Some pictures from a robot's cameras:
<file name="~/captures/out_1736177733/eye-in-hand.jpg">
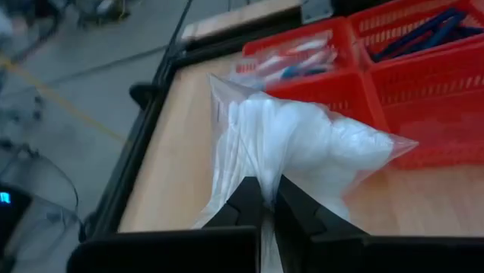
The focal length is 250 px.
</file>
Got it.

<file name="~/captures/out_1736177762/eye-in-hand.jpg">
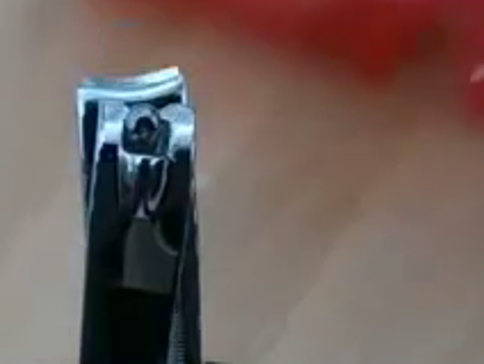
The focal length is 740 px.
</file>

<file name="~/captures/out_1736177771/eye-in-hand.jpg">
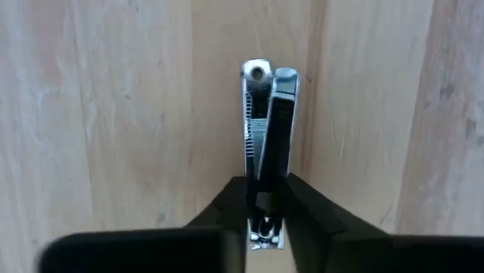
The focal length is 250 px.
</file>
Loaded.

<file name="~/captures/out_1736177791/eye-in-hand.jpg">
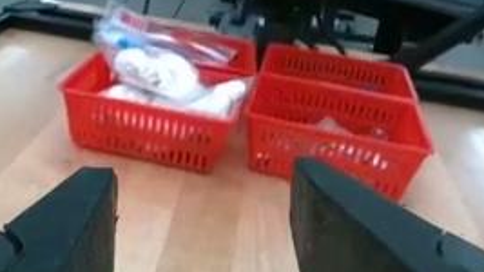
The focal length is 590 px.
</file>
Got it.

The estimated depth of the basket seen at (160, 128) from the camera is 0.5 m.
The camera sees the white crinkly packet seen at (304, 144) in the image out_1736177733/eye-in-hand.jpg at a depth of 0.1 m.
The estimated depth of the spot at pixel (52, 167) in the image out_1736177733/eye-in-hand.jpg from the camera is 2.1 m.
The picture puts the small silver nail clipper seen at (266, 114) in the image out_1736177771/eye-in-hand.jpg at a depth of 0.1 m.
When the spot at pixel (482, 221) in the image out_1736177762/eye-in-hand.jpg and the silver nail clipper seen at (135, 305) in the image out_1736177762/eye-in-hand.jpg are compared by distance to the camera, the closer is the silver nail clipper seen at (135, 305) in the image out_1736177762/eye-in-hand.jpg.
